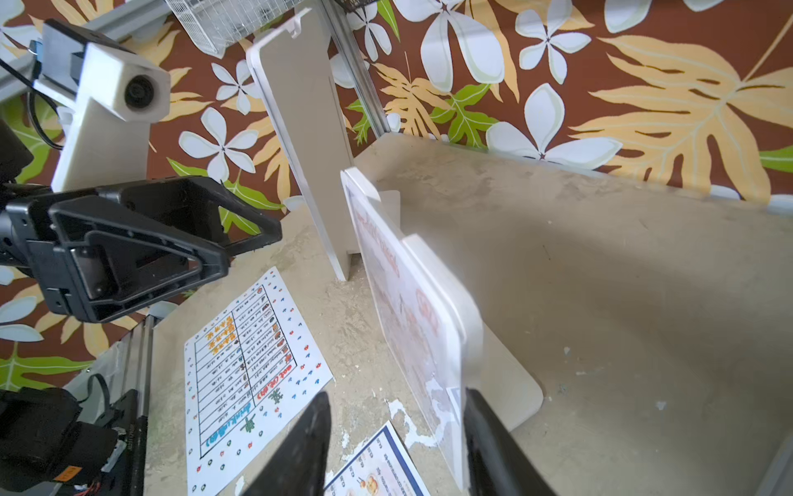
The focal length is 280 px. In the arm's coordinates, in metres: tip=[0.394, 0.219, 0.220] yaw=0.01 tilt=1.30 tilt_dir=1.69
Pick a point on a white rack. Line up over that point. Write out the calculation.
White rack: pixel (433, 274)
Where the gripper would land: below the picture
Gap right in the picture ~ 0.019 m
Gap up in the picture ~ 0.045 m
Picture right, in the arm's axes = (cos(yaw), sin(yaw)) = (cos(0.01), sin(0.01)) = (1.000, 0.010)
Picture up, in the arm's axes = (-sin(yaw), cos(yaw)) = (-0.010, 1.000)
Move = gap right * picture right + gap up * picture up = 0.019 * (1.000, 0.010) + 0.045 * (-0.010, 1.000) = (0.019, 0.045) m
Target = tip + move = (0.394, 0.219) + (0.019, 0.045) = (0.413, 0.264) m
Distance to move = sqrt(0.019**2 + 0.045**2) = 0.049 m
Lined up to begin with (within 0.02 m)? 0.049 >= 0.02, so no
